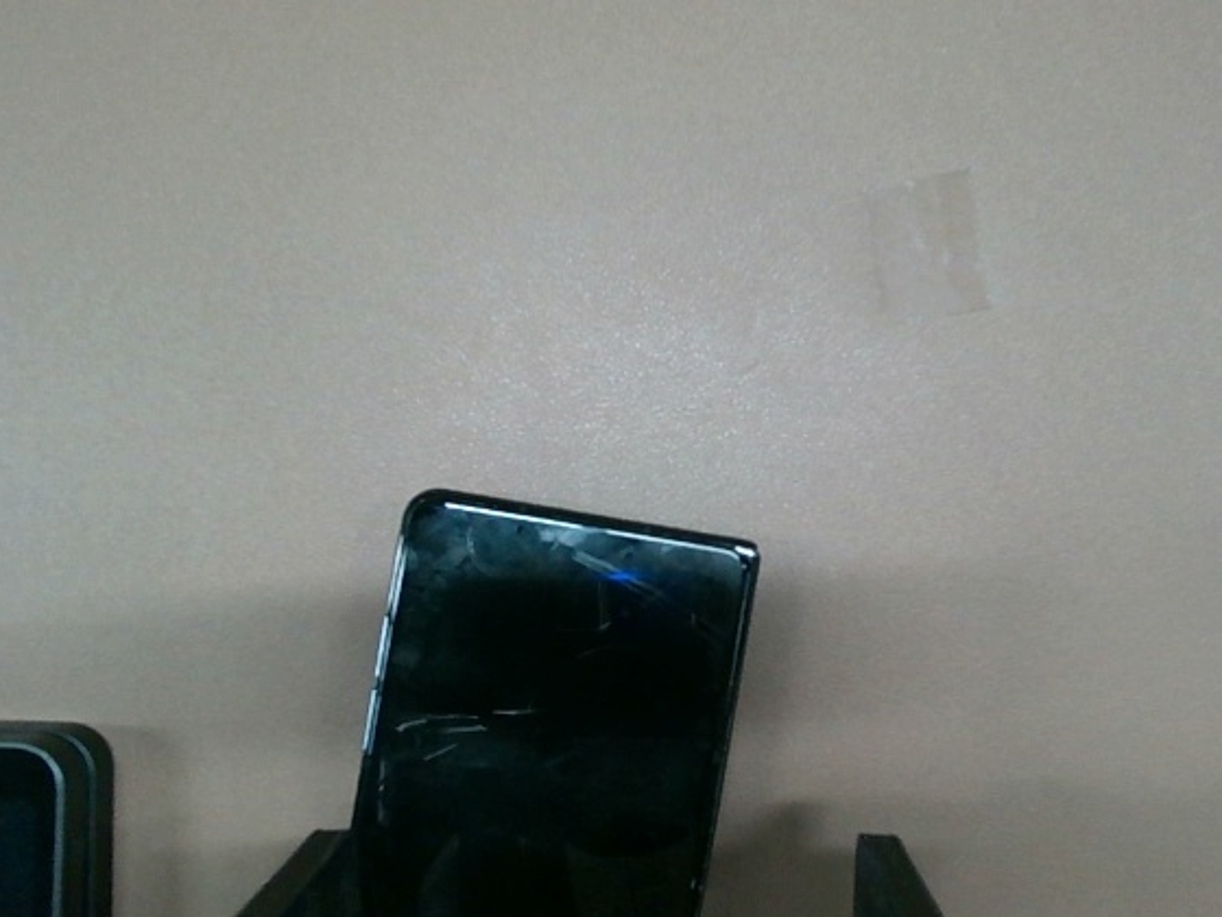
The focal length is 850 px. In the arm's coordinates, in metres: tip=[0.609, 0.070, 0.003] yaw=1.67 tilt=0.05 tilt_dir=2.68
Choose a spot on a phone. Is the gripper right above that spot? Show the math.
Phone: pixel (559, 649)
Going straight down, the gripper lands at: (608, 853)
Error right in the image: about -0.008 m
Error up in the image: about 0.041 m
Image right, in the arm's axes = (cos(yaw), sin(yaw)) = (cos(1.67), sin(1.67)) = (-0.099, 0.995)
Image up, in the arm's axes = (-sin(yaw), cos(yaw)) = (-0.995, -0.099)
Move = error right * image right + error up * image up = -0.008 * (-0.099, 0.995) + 0.041 * (-0.995, -0.099) = (-0.040, -0.012) m
Target = tip + move = (0.609, 0.070) + (-0.040, -0.012) = (0.569, 0.058) m
Length of the move = sqrt((-0.040)^2 + (-0.012)^2) = 0.042 m
Lined up (within 0.02 m)? 0.042 >= 0.02, so no
